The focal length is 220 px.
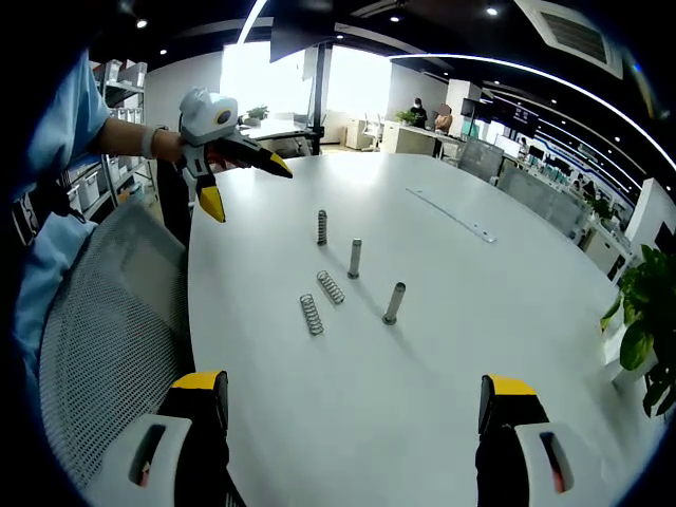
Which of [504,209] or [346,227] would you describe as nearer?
[346,227]

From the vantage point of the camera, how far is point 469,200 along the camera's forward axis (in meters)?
0.634

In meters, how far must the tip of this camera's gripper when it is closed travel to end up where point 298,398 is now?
0.099

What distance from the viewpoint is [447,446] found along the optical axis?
15.1cm

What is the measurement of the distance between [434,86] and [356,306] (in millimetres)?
6208

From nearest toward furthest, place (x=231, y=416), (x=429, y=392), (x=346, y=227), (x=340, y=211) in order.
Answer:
1. (x=231, y=416)
2. (x=429, y=392)
3. (x=346, y=227)
4. (x=340, y=211)

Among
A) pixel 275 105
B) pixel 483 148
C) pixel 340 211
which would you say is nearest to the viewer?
pixel 340 211

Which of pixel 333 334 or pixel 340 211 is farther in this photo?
pixel 340 211

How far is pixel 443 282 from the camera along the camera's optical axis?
1.066ft

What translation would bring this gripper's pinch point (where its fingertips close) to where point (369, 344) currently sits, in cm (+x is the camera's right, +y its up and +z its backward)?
(1.9, -2.1, -11.2)

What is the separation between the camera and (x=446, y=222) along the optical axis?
0.480m

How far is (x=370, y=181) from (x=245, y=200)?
1.185 feet

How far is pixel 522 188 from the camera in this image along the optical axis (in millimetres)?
769

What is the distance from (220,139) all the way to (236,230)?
0.590 ft

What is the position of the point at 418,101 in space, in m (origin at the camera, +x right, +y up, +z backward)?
(1.545, 3.693, -3.718)

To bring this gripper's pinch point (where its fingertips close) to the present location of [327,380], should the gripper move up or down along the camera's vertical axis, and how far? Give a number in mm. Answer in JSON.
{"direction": "down", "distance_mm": 47}

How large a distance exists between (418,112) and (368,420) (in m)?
5.124

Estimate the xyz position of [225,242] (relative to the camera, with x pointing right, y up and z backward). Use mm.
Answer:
(-217, 50, -354)

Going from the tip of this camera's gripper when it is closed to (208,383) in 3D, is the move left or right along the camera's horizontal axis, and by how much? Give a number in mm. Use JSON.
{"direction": "left", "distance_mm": 57}

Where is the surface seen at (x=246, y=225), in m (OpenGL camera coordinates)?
(-0.197, 0.087, -0.399)

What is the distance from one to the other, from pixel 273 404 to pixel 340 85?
16.962 feet

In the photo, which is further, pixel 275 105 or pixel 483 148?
pixel 275 105

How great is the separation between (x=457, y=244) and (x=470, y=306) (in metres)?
0.167

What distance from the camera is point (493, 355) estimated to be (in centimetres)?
22.9

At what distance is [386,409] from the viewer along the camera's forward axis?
0.183m

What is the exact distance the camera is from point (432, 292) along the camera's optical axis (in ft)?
1.011

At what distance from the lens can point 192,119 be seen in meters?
0.184
